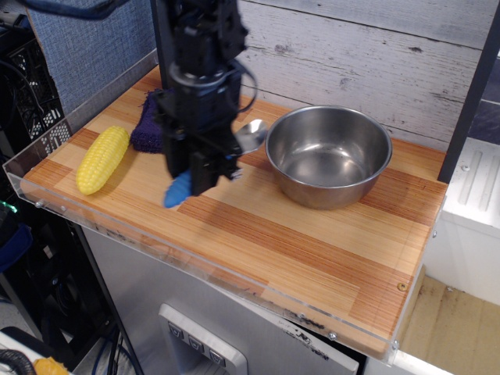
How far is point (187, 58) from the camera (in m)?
0.331
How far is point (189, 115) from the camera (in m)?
0.361
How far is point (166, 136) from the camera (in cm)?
39.2
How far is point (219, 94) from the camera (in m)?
0.358
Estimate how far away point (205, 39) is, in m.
0.316
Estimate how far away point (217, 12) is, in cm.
34.0
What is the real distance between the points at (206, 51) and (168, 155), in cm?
11.3
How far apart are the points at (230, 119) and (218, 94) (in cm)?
3.1
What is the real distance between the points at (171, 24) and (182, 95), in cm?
5.3
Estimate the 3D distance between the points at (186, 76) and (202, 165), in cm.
7.2
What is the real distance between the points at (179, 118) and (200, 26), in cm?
7.8
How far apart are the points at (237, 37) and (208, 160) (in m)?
0.096
